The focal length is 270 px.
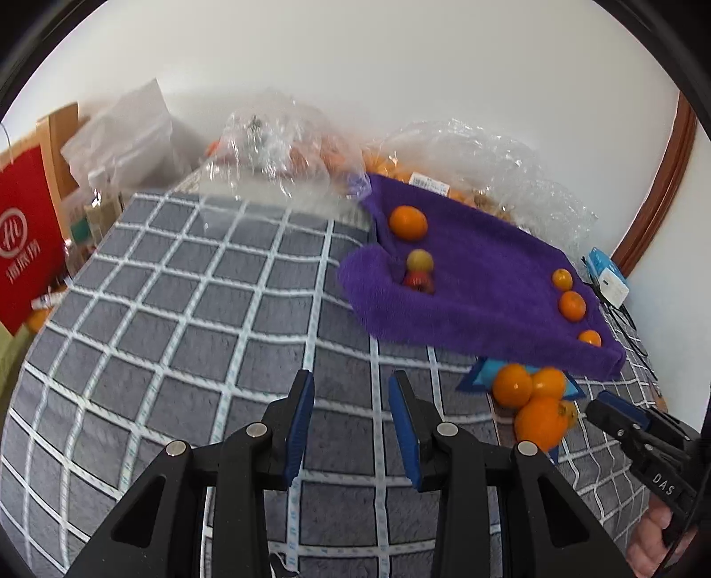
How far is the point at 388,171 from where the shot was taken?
0.36 metres

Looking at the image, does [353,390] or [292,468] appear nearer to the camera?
[292,468]

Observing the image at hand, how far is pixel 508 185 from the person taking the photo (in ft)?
1.24

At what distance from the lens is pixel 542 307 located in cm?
26.7

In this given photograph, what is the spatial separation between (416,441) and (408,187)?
0.30m

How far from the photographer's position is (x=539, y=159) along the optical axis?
0.38 metres

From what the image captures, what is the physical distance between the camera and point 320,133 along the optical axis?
29.4 cm

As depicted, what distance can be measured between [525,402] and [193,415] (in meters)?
0.21

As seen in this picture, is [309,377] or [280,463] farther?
[309,377]

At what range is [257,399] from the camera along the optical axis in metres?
0.14

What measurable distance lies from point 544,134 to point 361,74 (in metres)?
0.35

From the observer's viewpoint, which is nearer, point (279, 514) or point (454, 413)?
point (279, 514)

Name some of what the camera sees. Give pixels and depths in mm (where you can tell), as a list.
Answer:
- purple towel (480, 284): 254 mm
- yellow-green fruit (419, 261): 220 mm
- grey checked cloth (186, 311): 156 mm
- red bag (26, 244)

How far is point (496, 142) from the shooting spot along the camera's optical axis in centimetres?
31.4

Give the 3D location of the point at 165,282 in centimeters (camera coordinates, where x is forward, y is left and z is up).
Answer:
(16.5, 13.6, 1.9)

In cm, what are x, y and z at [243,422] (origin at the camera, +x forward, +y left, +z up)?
(12.4, 5.5, -5.8)

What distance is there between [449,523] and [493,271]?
0.958 ft

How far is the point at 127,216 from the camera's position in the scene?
0.18 metres
